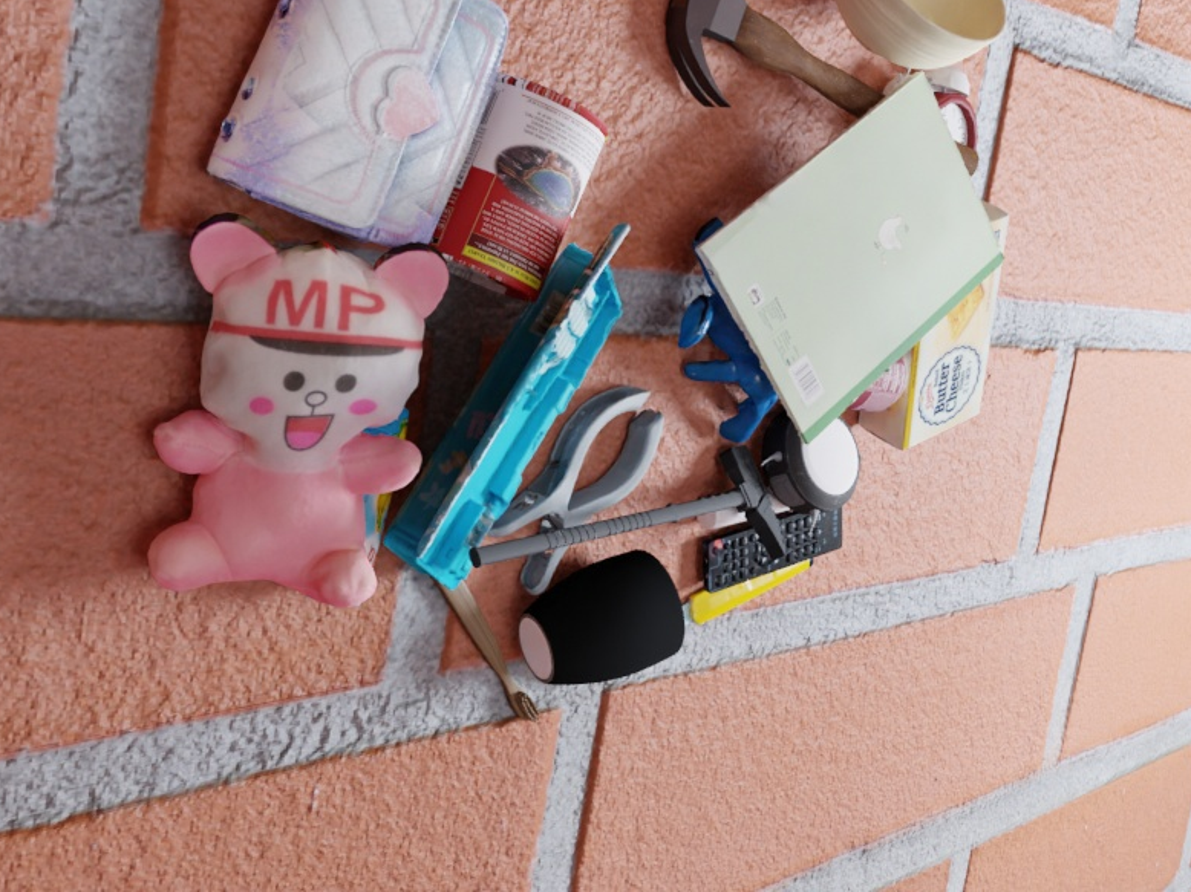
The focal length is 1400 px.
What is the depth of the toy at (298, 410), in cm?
78.0
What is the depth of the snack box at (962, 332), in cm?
122.1
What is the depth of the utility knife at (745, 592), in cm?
117.8
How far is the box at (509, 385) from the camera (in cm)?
87.2
